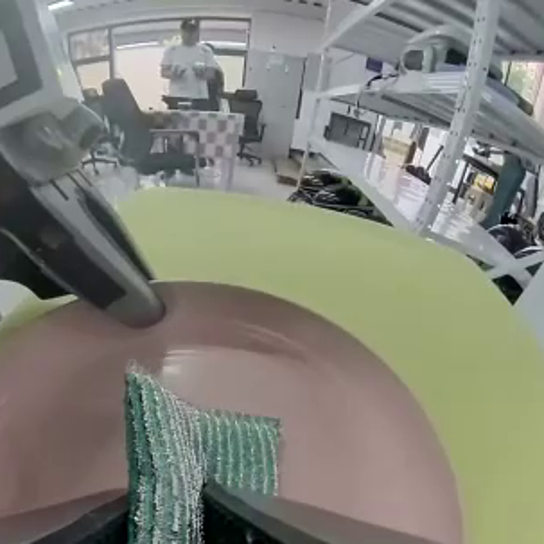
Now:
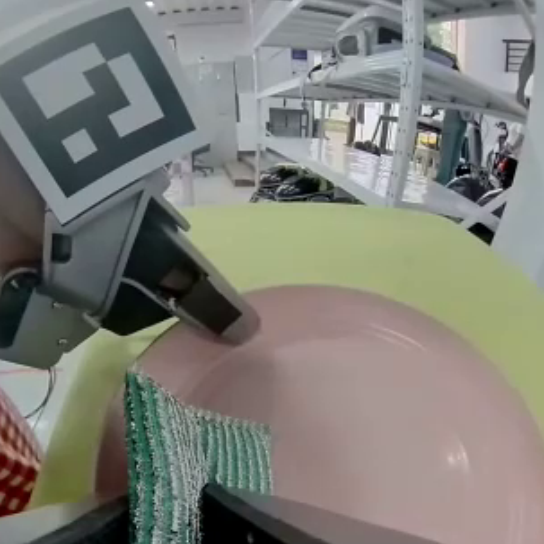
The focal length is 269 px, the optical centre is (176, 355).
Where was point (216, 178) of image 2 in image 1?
[261, 170]
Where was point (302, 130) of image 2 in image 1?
[360, 142]
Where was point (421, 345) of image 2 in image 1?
[360, 389]
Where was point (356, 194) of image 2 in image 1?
[387, 214]
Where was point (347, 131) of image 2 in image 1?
[406, 154]
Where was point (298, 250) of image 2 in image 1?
[280, 253]
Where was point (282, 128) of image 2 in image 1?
[340, 135]
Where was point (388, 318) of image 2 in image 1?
[330, 348]
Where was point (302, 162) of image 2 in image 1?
[347, 172]
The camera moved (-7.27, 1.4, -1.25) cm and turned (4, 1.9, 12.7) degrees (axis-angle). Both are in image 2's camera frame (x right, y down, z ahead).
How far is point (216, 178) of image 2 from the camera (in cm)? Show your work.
In image 1: (261, 170)
Lens distortion: too large to triangulate
Depth by eye ≈ 341.2 cm
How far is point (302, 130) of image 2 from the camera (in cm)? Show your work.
In image 1: (360, 142)
Lens distortion: too large to triangulate
Depth by eye ≈ 347.1 cm
